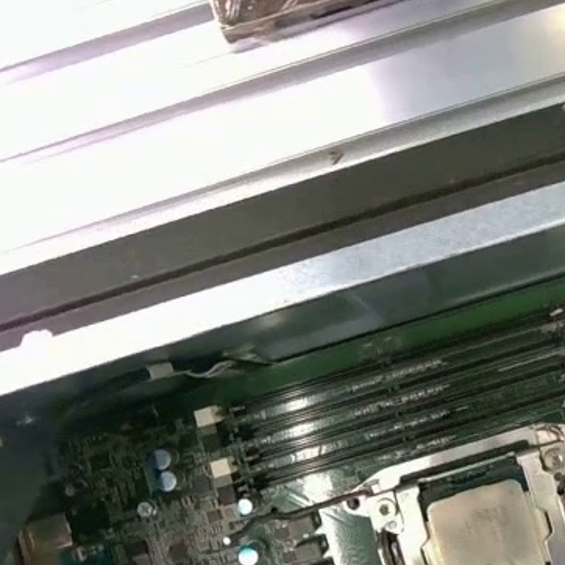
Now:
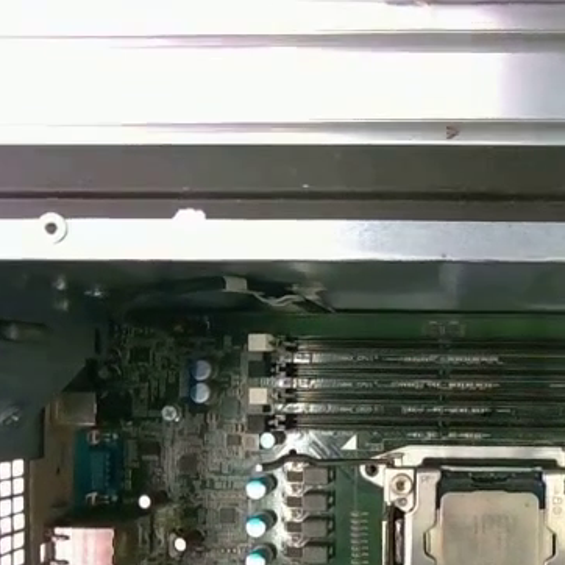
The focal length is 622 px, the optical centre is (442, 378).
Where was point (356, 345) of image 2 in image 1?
[302, 390]
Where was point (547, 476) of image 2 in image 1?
[521, 458]
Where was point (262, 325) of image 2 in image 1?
[207, 398]
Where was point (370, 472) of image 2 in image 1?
[353, 506]
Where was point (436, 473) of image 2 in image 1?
[414, 488]
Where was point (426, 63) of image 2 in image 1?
[290, 98]
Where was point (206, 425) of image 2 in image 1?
[184, 509]
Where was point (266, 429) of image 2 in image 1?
[239, 497]
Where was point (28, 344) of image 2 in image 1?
out of view
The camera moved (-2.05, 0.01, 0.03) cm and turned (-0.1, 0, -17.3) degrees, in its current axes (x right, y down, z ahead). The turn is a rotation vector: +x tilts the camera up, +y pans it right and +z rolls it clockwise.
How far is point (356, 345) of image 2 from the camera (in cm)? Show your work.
In image 1: (302, 390)
Lens distortion: small
Corrected for the turn = (302, 390) rotated by (0.1, 0, 17.3) degrees = (305, 347)
Parallax in x = 305 - 356 = -51 px
Pixels from centre = 305 - 442 = -137 px
Depth = (focal length × move right - pixels from centre × move ahead) / parallax = (622 × (-2.05) - (-137) × 0.03) / (-51) = (-1275.1 - (-4.11)) / (-51) = -1270.99 / (-51) = 24.9 cm
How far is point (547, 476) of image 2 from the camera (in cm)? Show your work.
In image 1: (521, 458)
Lens distortion: small
Corrected for the turn = (521, 458) rotated by (0.1, 0, 17.3) degrees = (494, 477)
Parallax in x = 494 - 547 = -53 px
Pixels from centre = 494 - 442 = 52 px
Depth = (focal length × move right - pixels from centre × move ahead) / parallax = (622 × (-2.05) - 52 × 0.03) / (-53) = (-1275.1 - 1.56) / (-53) = -1276.66 / (-53) = 24.1 cm
